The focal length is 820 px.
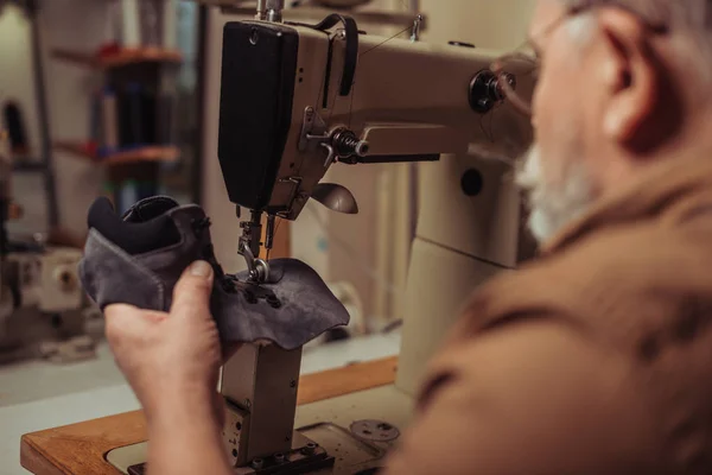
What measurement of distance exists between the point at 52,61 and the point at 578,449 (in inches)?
125

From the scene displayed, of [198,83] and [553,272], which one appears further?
[198,83]

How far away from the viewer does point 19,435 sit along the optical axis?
1280 mm

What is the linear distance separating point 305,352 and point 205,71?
46.5 inches

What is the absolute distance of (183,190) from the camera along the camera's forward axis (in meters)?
3.16

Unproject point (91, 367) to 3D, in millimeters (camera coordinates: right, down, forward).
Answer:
(-548, 270, 1706)

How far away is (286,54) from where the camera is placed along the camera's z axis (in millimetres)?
1026

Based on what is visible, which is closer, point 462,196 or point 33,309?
point 462,196

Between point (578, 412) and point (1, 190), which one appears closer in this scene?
point (578, 412)

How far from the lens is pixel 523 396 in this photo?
473mm

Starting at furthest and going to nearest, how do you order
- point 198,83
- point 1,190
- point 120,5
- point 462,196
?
1. point 120,5
2. point 198,83
3. point 1,190
4. point 462,196

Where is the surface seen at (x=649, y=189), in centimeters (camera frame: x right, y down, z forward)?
(19, -3, 53)

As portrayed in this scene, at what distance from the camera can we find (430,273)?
144cm

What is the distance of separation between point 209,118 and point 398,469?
88.0 inches

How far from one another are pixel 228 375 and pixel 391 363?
1.81 ft

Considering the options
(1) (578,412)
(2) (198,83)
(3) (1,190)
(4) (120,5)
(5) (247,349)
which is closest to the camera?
(1) (578,412)

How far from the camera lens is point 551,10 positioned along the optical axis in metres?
0.66

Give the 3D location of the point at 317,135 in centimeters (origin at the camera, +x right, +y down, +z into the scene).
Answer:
(-5, -13, 109)

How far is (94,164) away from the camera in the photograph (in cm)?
336

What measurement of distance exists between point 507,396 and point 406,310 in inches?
40.0

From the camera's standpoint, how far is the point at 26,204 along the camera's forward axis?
9.44 feet

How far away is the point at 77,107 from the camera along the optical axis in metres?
3.36

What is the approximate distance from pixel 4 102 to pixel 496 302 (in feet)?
9.44
